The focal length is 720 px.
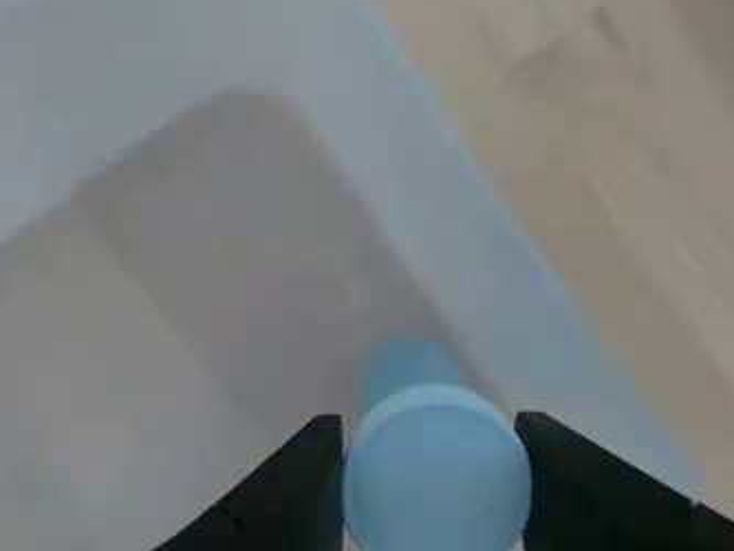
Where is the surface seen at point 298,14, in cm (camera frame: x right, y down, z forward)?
(-1.5, -5.7, 16.0)

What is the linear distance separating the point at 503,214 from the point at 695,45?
0.060 meters

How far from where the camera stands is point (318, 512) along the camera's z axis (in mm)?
75

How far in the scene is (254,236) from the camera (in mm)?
160

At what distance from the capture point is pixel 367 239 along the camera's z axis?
162 mm

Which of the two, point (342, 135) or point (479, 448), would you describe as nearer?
point (479, 448)

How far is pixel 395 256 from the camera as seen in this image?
162 millimetres

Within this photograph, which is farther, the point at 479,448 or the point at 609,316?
the point at 609,316

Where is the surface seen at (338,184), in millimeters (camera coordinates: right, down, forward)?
(-7, -20, 161)

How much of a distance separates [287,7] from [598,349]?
0.104 m

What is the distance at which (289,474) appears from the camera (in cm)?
8.0

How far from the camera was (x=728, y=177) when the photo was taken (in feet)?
0.553

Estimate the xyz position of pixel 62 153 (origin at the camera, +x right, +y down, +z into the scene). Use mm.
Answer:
(-66, -27, 156)

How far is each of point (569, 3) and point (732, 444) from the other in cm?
11.0

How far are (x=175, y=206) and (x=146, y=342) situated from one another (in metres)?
0.031

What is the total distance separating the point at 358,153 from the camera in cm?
16.2

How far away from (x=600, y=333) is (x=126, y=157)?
11.4 cm

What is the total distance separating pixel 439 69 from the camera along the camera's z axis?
0.535 ft

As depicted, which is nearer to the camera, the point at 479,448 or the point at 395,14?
the point at 479,448

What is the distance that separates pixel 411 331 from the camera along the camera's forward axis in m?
0.163

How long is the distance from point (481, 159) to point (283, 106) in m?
0.046
